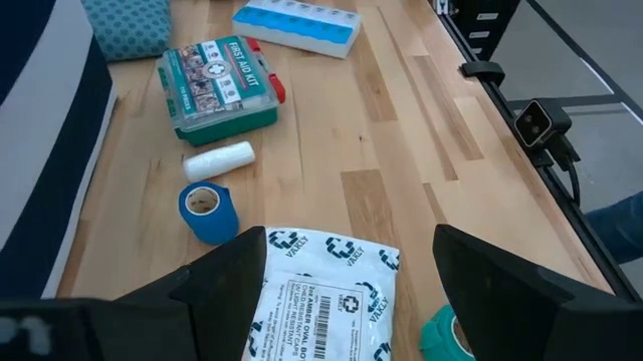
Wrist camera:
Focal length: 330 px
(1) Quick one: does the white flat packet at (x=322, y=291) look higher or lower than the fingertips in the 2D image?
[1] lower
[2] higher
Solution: [1] lower
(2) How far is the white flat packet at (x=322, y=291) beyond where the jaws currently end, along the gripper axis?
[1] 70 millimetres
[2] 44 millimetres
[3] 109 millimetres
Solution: [3] 109 millimetres
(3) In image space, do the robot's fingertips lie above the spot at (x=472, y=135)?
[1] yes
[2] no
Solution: [2] no
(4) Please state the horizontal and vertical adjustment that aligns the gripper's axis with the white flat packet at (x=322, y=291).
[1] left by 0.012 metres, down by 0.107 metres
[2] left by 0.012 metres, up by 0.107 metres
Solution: [1] left by 0.012 metres, down by 0.107 metres
